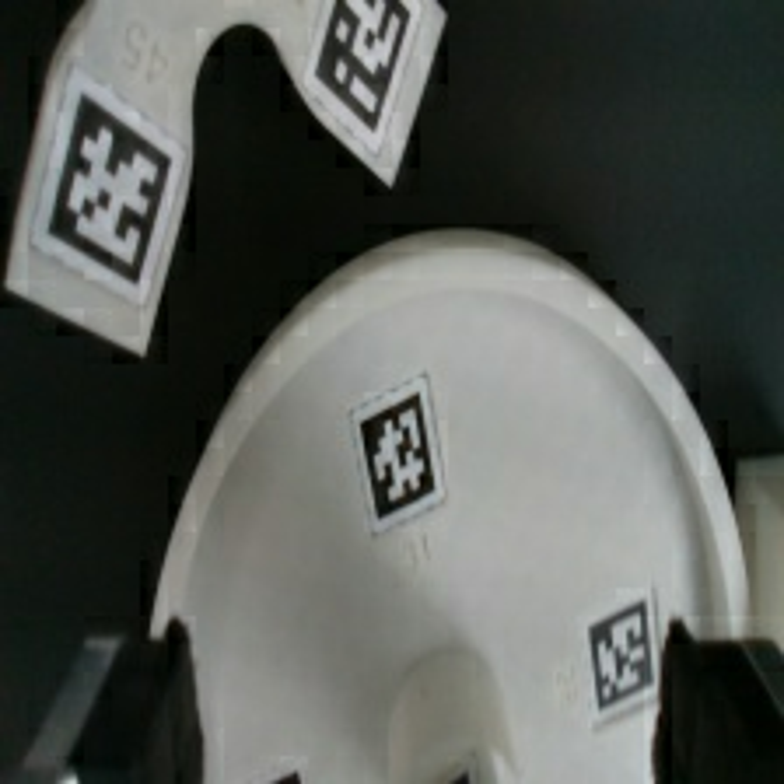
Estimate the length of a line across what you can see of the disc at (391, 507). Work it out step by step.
Actual size ≈ 16.5 cm
Edge pixels: (183, 507), (729, 507)
Size in the image = 729 - 183 = 546 px
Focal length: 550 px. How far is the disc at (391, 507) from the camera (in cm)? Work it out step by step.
Depth = focal length × actual size / size in the image = 550 × 16.5 / 546 = 16.6 cm
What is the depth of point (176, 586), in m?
0.172
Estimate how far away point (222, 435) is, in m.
0.159
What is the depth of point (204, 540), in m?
0.176
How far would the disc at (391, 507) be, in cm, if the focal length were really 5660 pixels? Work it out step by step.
Depth = focal length × actual size / size in the image = 5660 × 16.5 / 546 = 171.0 cm
